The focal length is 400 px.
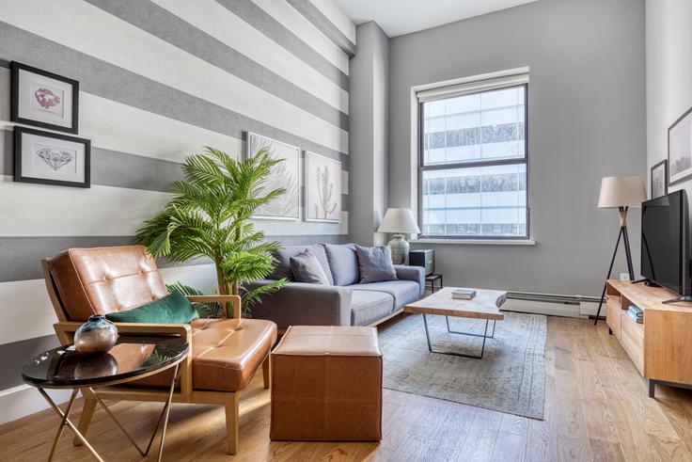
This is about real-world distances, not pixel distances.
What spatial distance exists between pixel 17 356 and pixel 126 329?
2.72 feet

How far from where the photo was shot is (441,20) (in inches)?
195

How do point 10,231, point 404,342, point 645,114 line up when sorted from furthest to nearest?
1. point 645,114
2. point 404,342
3. point 10,231

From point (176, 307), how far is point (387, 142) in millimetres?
3981

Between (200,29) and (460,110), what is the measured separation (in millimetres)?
3374

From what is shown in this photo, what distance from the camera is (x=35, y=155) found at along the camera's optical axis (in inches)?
78.7

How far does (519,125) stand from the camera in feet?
15.8

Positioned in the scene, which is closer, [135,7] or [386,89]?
[135,7]

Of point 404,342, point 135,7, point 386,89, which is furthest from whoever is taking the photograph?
point 386,89

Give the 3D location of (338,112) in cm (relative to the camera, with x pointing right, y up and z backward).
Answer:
(-9, 145, -488)

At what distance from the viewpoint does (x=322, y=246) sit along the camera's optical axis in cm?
393

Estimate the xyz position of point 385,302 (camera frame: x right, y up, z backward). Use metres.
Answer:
(0.35, -0.62, -3.46)

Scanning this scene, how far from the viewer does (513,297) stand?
469 cm

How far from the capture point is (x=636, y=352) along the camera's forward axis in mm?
2486

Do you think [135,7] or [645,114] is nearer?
[135,7]

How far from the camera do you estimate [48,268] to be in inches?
68.1

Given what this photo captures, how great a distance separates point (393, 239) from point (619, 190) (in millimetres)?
2344

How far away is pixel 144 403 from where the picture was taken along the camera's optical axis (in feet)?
7.18

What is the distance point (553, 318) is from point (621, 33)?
3.09m

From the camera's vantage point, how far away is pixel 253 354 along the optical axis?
182 centimetres

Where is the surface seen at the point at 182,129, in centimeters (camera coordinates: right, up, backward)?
(-116, 72, -282)

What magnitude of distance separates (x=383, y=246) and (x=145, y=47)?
288 centimetres

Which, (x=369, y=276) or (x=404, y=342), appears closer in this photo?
(x=404, y=342)
